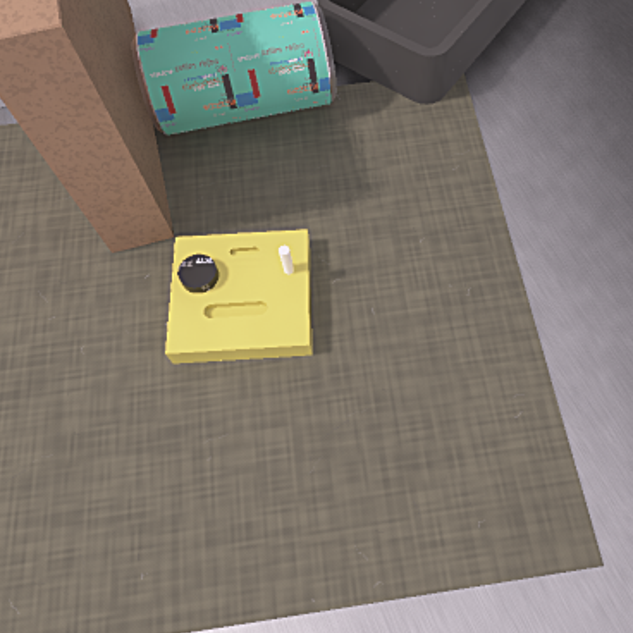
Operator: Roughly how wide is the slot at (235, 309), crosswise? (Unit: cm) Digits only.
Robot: 0.9
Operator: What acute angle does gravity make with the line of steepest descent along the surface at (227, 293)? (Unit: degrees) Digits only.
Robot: 89
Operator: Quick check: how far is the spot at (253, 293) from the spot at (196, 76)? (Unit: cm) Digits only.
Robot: 14.2
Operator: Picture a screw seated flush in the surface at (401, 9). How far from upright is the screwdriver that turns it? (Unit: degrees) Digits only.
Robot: 0
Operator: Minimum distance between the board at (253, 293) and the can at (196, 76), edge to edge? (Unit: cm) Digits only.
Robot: 7.8
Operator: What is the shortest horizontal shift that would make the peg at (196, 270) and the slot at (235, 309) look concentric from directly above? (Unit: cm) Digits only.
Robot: 3.2
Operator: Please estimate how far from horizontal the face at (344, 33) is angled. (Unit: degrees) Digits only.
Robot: 90
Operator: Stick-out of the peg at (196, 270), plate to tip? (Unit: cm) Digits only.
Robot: 0.8
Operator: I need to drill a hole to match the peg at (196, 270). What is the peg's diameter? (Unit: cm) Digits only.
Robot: 2.2
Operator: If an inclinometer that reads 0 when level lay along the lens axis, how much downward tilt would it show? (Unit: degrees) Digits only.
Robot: 65
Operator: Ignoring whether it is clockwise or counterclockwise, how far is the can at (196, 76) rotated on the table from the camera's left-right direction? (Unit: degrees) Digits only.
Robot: 12
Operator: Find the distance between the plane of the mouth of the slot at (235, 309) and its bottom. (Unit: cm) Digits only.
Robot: 0.5
